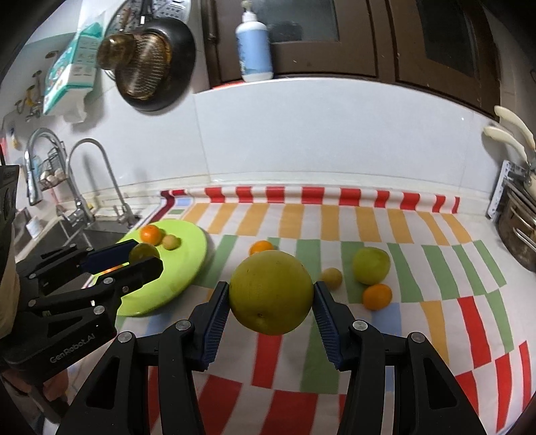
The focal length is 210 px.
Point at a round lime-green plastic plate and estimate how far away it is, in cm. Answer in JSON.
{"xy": [183, 262], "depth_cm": 29.8}
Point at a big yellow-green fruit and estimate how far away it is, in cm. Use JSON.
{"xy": [270, 287], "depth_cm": 10.0}
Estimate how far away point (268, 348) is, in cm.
19.2
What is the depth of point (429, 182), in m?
0.341
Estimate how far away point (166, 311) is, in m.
0.234
